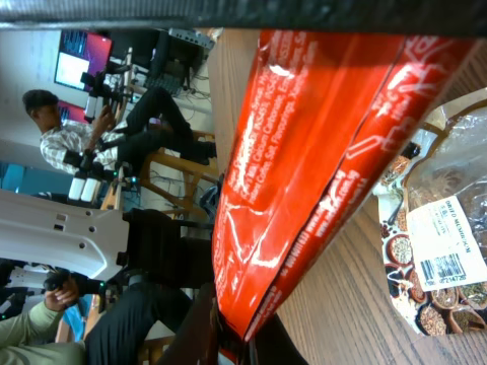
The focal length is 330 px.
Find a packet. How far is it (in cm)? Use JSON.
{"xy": [472, 201], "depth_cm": 18.2}
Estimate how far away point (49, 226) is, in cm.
29.5
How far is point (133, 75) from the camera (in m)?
2.756
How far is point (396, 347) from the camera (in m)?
0.232
